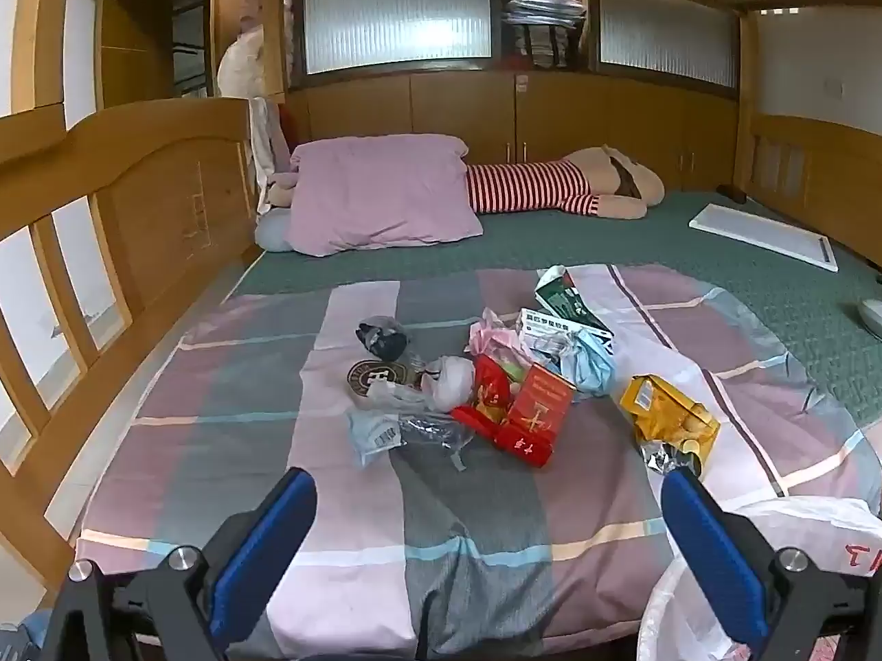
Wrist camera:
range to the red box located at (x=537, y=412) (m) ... 0.427
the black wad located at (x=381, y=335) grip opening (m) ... 0.075
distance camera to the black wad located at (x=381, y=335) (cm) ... 56.4
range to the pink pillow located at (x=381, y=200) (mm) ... 999
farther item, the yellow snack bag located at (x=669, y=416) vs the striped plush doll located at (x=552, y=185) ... striped plush doll
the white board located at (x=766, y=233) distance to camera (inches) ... 44.2
